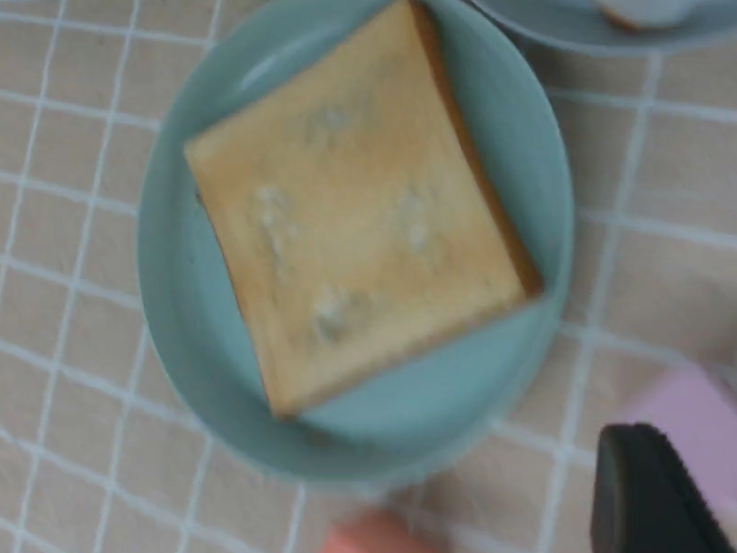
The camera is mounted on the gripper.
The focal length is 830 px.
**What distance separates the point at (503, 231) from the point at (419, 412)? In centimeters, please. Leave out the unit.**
7.6

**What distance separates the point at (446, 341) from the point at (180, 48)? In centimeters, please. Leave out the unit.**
19.5

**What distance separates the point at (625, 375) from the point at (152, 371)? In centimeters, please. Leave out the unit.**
20.9

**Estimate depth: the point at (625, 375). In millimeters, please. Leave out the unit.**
282

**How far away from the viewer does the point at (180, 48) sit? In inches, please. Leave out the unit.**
15.5

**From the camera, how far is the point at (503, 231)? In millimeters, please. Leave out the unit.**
291

